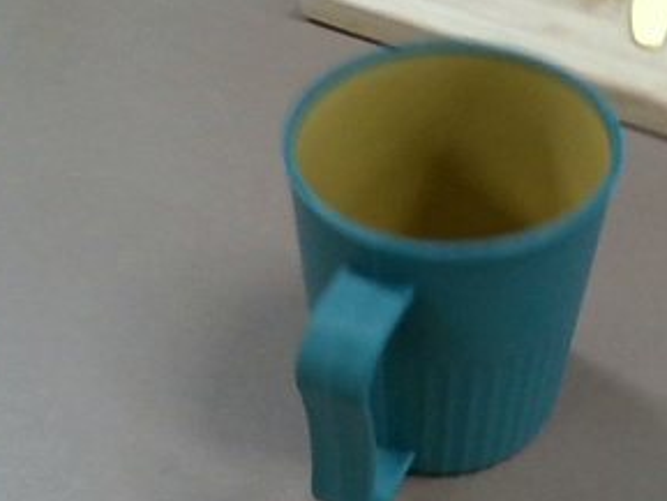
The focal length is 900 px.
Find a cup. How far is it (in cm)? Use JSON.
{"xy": [451, 266], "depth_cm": 19.8}
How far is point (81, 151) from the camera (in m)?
0.37
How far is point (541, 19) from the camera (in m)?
0.40
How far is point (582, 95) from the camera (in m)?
0.23
